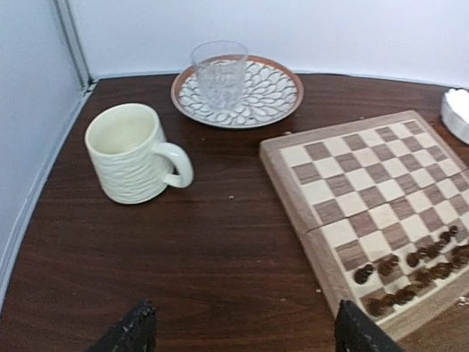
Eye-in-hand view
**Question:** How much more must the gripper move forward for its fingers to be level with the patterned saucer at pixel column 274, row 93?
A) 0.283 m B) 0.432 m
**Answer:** B

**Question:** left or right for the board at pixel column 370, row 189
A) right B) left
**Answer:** A

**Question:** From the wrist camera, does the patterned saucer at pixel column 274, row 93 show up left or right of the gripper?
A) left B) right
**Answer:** B

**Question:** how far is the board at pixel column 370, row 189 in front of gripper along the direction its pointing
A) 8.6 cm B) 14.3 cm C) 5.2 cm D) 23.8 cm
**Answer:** D

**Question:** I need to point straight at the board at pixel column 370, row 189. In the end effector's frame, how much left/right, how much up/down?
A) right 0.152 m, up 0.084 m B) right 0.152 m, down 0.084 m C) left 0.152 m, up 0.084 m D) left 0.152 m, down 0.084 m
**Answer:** B

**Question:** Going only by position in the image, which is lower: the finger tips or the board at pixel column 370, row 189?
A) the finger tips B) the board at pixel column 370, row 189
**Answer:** A

